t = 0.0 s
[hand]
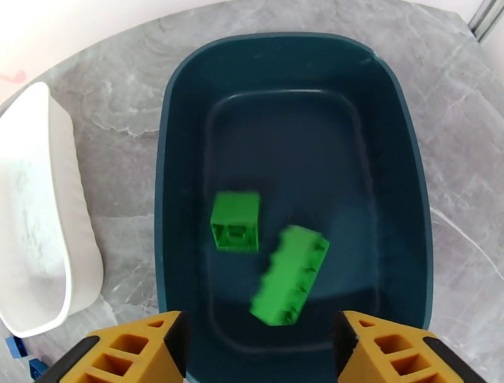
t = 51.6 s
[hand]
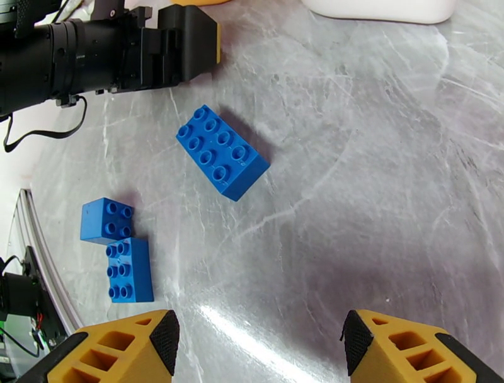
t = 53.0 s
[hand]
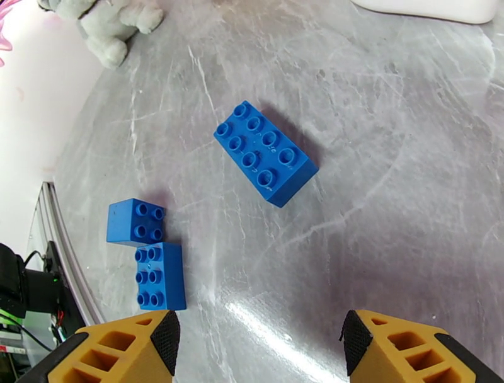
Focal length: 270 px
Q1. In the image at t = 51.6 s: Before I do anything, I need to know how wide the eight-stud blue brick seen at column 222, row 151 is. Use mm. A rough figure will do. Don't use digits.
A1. thirty-two millimetres

